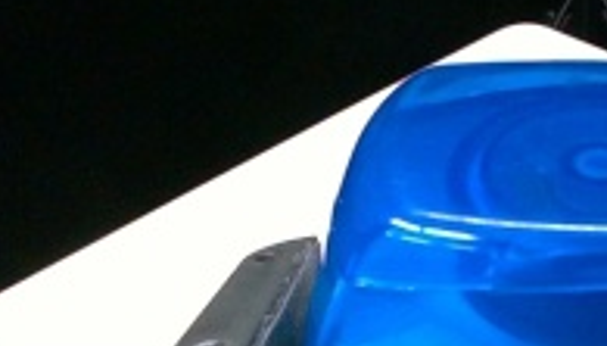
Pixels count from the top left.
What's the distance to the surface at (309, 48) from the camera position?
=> About 95 cm.
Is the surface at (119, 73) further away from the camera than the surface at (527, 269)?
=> Yes.
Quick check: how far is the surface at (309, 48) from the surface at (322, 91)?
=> About 7 cm.
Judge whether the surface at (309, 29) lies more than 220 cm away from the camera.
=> No.
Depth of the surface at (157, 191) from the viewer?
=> About 91 cm.
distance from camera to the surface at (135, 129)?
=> About 86 cm.
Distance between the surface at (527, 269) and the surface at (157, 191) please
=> About 87 cm.
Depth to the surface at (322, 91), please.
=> About 99 cm.
